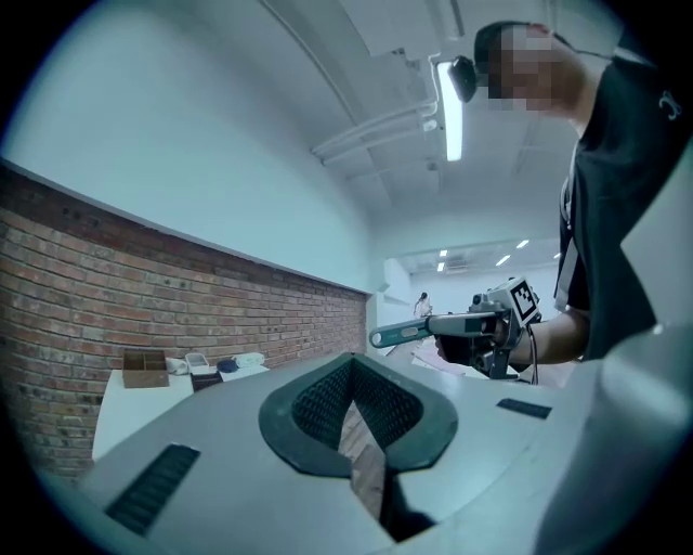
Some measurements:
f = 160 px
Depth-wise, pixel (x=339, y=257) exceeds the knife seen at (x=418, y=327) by 5.4 ft.
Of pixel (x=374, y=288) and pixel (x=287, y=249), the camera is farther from pixel (x=374, y=288).
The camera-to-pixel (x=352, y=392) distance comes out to 0.3 ft.
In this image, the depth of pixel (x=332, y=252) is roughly 5.7 ft.
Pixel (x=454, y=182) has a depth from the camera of 8.2 ft.
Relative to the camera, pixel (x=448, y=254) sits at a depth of 16.9 ft.
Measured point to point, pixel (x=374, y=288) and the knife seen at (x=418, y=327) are 8.5 ft apart.
